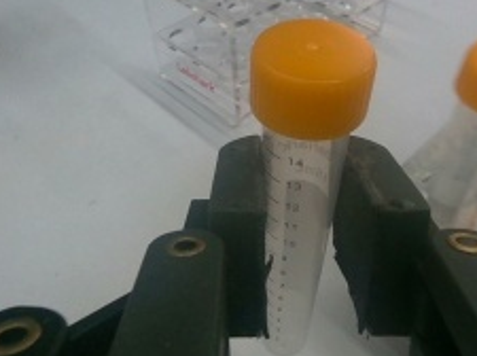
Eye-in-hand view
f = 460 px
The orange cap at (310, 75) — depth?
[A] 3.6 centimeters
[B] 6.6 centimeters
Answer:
B
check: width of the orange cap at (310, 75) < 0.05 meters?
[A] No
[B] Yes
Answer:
B
